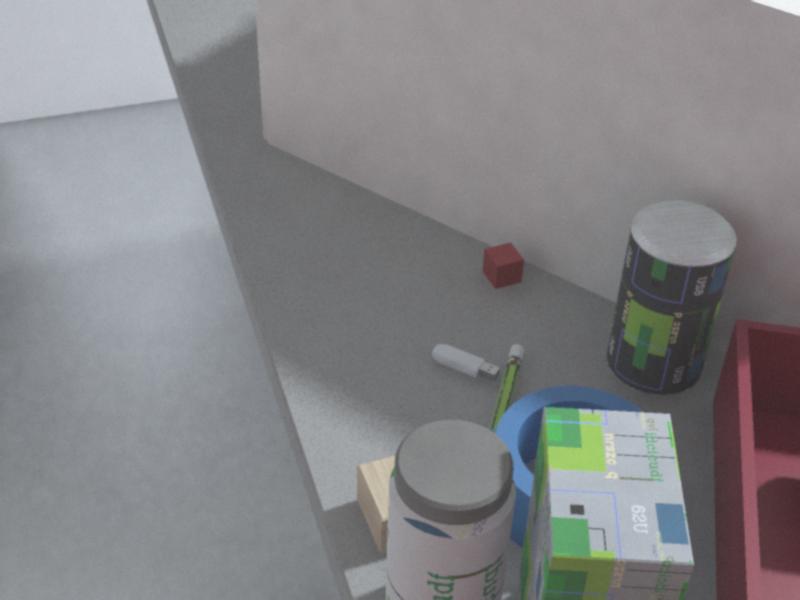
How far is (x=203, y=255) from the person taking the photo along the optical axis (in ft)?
6.92

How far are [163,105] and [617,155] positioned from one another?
1.81 meters

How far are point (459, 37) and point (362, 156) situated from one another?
16.1cm

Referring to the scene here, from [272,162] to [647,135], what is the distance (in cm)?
35.0

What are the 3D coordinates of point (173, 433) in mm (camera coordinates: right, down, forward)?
(-340, 200, 1791)

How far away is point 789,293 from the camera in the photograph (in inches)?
30.97

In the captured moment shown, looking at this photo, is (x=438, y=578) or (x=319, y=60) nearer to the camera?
(x=438, y=578)

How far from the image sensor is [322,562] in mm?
1622

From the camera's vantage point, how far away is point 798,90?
0.71m

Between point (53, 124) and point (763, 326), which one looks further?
point (53, 124)

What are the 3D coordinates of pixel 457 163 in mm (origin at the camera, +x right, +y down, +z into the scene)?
(44, -104, 907)

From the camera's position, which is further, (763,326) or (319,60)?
(319,60)

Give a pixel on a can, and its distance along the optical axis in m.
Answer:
(669,296), 0.751 m

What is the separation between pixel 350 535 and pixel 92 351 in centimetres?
128.9

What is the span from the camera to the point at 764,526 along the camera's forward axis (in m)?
0.73

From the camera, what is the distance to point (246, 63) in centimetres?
113.2

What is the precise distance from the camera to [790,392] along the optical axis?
0.78 metres

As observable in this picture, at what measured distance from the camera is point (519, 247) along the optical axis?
91.4 cm

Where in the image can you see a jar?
(449,514)
